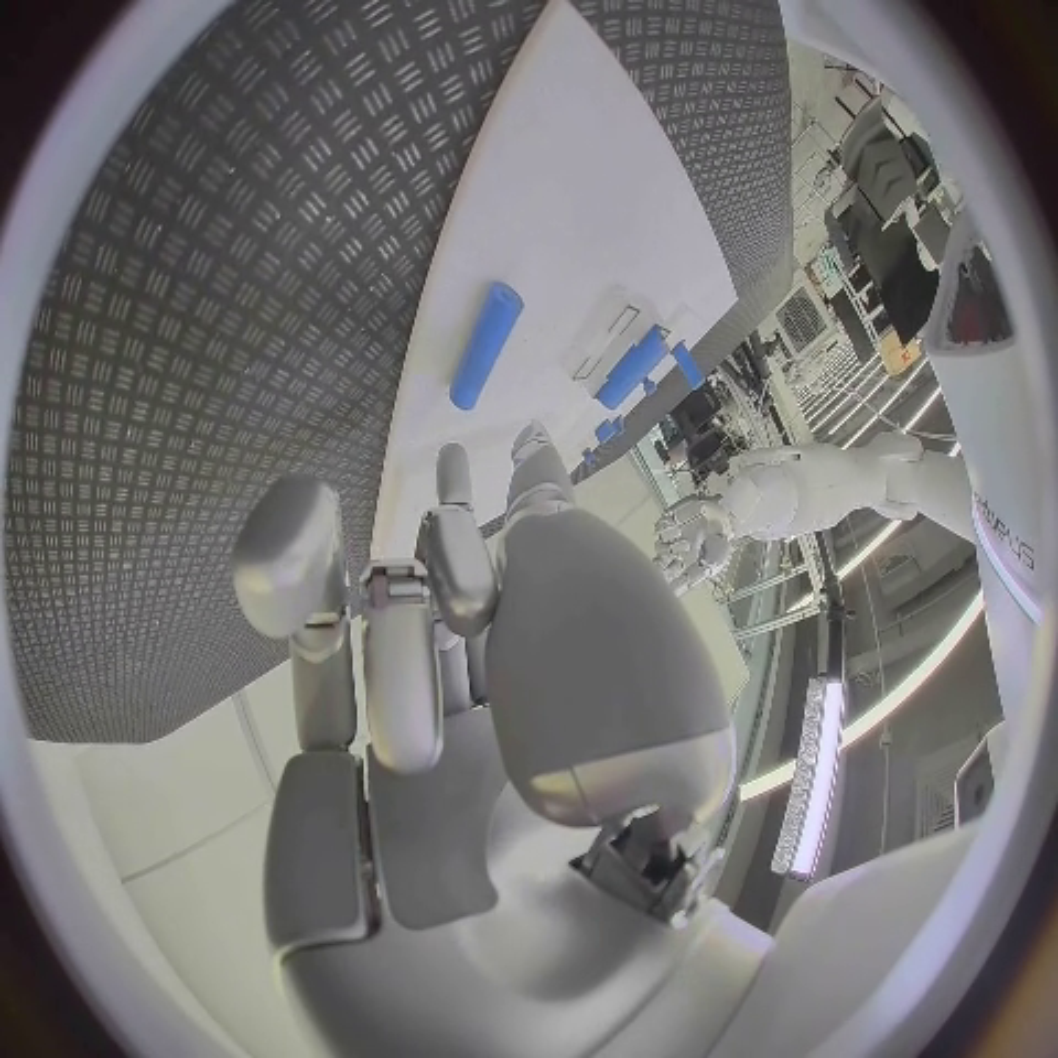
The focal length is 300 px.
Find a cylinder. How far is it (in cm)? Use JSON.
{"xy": [488, 344], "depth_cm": 11.0}
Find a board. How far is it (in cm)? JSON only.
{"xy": [598, 199], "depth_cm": 9.2}
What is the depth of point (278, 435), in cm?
9.9
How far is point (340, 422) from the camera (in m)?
0.12
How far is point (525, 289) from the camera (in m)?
0.12
